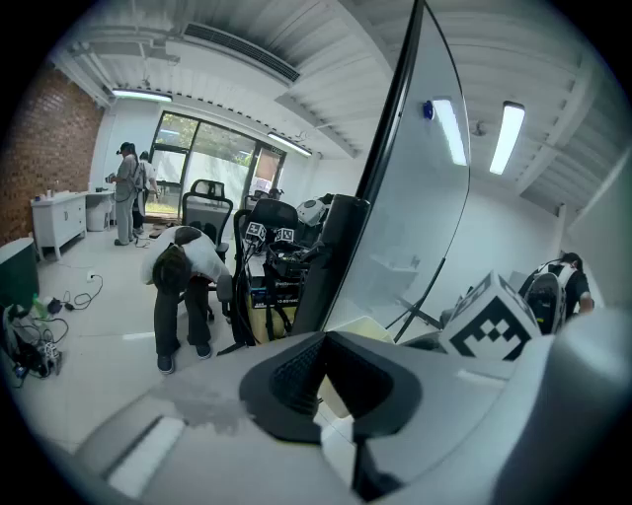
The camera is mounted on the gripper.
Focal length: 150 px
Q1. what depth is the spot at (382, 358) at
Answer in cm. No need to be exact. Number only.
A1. 6

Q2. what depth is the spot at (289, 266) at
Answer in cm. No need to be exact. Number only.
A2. 60

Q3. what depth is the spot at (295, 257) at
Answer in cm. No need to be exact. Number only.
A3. 63

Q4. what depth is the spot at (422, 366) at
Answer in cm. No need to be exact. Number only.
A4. 5

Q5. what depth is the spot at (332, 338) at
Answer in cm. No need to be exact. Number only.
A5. 9

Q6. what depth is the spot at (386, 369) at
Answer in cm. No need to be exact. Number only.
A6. 5

